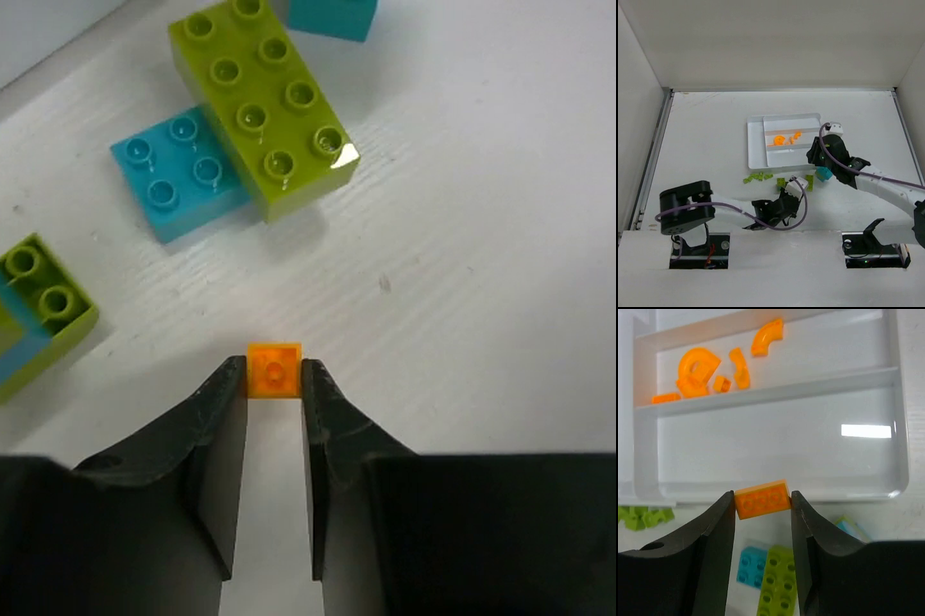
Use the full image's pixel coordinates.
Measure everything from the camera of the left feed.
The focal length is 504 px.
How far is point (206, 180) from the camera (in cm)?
15.9
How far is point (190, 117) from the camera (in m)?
0.16
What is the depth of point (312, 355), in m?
0.18
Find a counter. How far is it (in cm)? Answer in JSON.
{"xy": [505, 258], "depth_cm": 19.0}
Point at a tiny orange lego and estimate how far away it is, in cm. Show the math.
Position in the image: (273, 370)
Endpoints: (272, 344), (272, 398)
Size in pixels = 398 − 344 = 54 px
Real size ≈ 1.6 cm
Depth = focal length × real size / size in pixels = 504 × 1.6 / 54 = 14.9 cm
